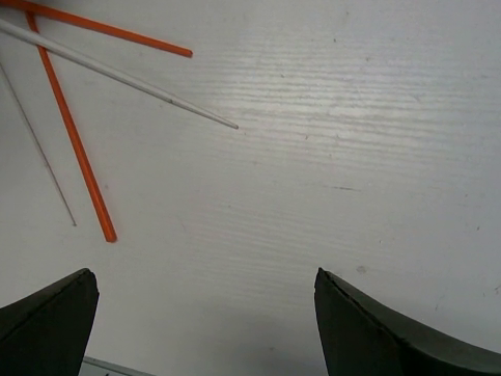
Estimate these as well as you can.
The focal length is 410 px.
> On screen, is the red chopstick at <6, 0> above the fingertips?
yes
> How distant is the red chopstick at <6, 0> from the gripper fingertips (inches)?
12.0 in
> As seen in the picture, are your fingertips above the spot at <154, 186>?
no
